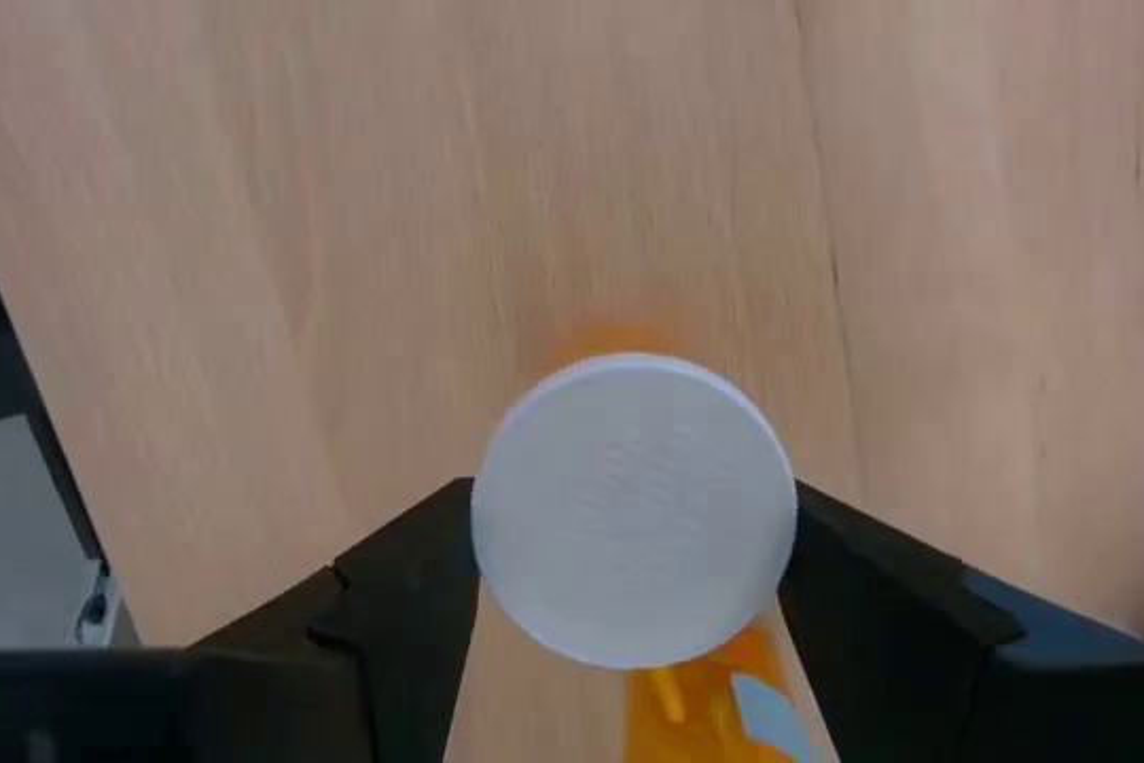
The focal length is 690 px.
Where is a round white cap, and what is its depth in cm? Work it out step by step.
Location: (636, 499)
Endpoints: (473, 510), (795, 510)
Size in the image = 795 - 473 = 322 px
Actual size ≈ 4.3 cm
Depth = focal length × actual size / size in the image = 690 × 4.3 / 322 = 9.2 cm
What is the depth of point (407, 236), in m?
0.156
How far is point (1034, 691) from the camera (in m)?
0.053
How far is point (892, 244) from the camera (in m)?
0.185
